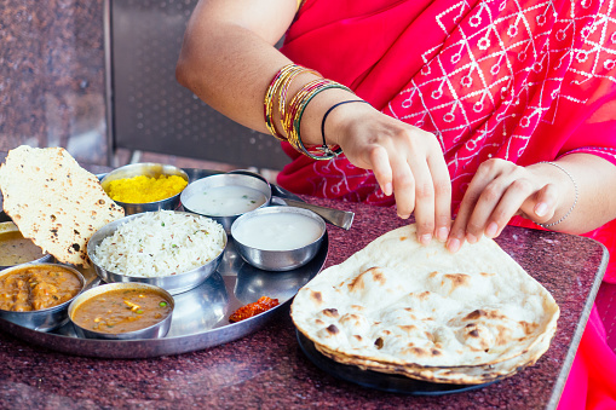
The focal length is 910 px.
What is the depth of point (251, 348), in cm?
77.8
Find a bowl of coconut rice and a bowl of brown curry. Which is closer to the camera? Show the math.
Bowl of coconut rice: at (159, 249), depth ≈ 86.3 cm
Bowl of brown curry: at (122, 311), depth ≈ 78.4 cm
Compare the depths: 78.4 < 86.3
Closer to the camera: bowl of brown curry
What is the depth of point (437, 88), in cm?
107.2
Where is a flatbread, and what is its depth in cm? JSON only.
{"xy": [427, 310], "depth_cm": 78.5}
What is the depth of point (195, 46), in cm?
109.7
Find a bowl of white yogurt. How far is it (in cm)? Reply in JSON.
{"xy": [278, 237], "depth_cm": 93.1}
